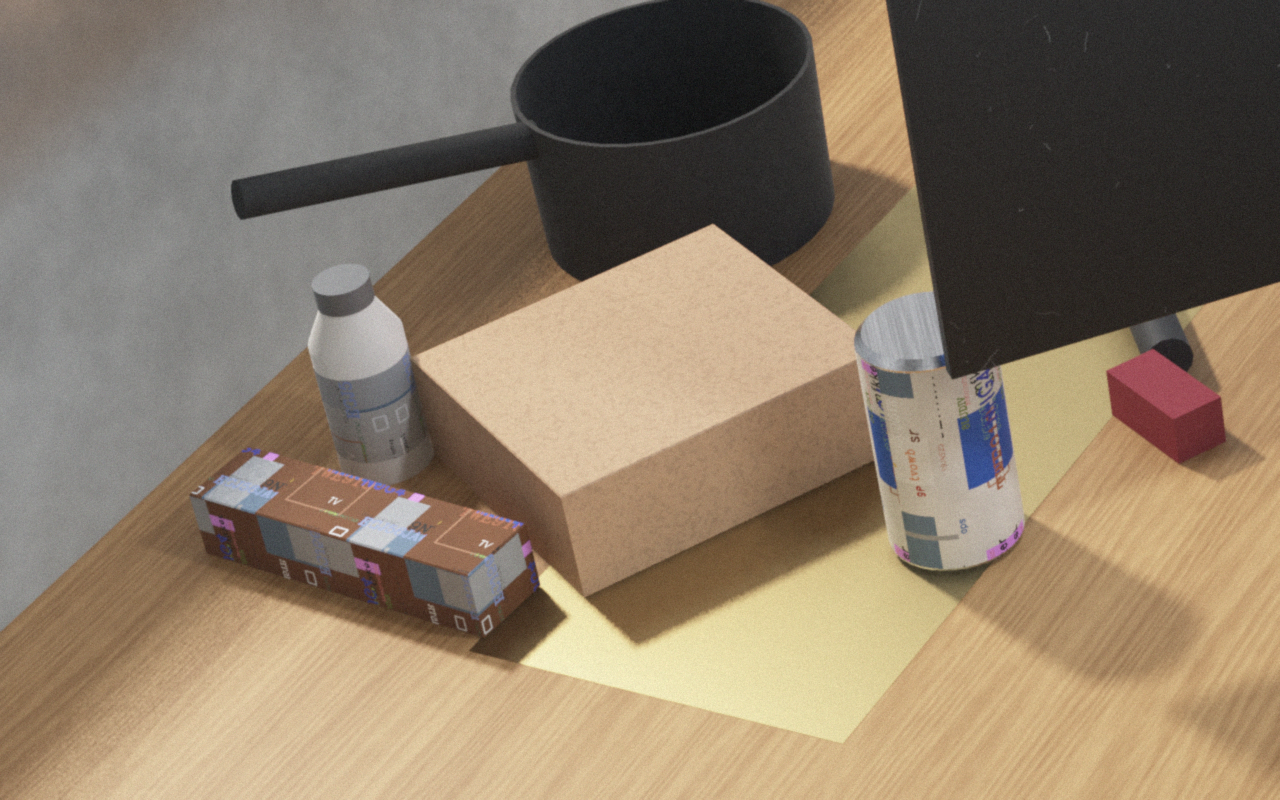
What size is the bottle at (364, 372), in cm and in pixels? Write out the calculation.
True span ≈ 11.8 cm
Edges: (337, 266), (394, 483)
Span in the image = √((394 - 337)² + (483 - 266)²) = 224 px
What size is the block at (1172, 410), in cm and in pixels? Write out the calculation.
True span ≈ 6.6 cm
Edges: (1113, 367), (1219, 444)
Span in the image = √((1219 - 1113)² + (444 - 367)²) = 131 px
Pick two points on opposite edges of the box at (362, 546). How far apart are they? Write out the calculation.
True span ≈ 5.8 cm
Edges: (348, 596), (380, 484)
Span in the image = √((380 - 348)² + (596 - 484)²) = 116 px
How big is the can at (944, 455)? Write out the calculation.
True span ≈ 13.4 cm
Edges: (916, 293), (965, 569)
Span in the image = √((965 - 916)² + (569 - 293)²) = 280 px
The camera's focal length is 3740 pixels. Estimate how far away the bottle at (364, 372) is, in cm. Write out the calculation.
Distance = focal length × true span / span in the image = 3740 × 11.8 / 224 = 197.0 cm
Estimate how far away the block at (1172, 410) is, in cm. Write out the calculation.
Distance = focal length × true span / span in the image = 3740 × 6.6 / 131 = 188.4 cm
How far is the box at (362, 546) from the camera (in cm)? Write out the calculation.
Distance = focal length × true span / span in the image = 3740 × 5.8 / 116 = 187.0 cm
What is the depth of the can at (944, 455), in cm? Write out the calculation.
Distance = focal length × true span / span in the image = 3740 × 13.4 / 280 = 179.0 cm
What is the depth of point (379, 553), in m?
1.819
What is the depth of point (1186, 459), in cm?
182.4
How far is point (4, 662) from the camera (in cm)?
186.4
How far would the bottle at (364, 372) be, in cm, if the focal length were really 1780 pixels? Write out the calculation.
Distance = focal length × true span / span in the image = 1780 × 11.8 / 224 = 93.8 cm
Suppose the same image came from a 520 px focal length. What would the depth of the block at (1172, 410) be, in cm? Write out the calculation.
Distance = focal length × true span / span in the image = 520 × 6.6 / 131 = 26.2 cm
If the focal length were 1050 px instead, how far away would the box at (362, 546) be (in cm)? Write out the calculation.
Distance = focal length × true span / span in the image = 1050 × 5.8 / 116 = 52.5 cm
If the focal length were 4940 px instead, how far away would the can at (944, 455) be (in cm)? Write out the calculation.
Distance = focal length × true span / span in the image = 4940 × 13.4 / 280 = 236.4 cm
